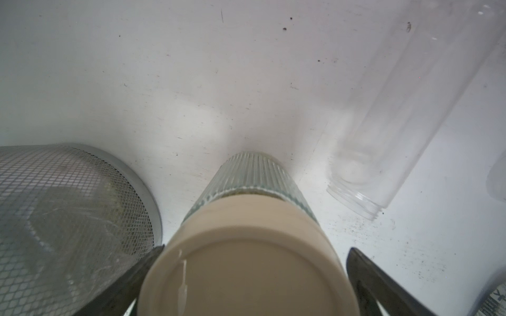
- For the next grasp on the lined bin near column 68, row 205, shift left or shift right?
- Pretty sure it's left.
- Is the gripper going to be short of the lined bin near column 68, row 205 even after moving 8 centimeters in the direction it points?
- No
